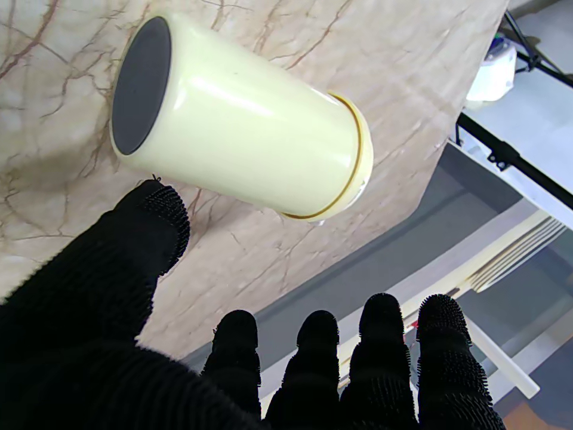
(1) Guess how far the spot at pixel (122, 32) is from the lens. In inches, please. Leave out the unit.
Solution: 6.3
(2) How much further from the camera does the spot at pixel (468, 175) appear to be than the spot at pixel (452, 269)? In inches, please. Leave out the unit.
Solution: 3.9
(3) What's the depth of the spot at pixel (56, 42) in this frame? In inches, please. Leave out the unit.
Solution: 5.9
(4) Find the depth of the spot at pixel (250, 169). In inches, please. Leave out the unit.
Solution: 6.5
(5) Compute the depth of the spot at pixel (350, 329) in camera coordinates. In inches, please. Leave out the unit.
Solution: 18.7
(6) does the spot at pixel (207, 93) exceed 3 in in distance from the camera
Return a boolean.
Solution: true
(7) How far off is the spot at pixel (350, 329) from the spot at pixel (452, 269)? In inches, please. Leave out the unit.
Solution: 7.7
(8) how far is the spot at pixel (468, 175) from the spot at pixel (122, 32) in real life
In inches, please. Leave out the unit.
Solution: 24.5
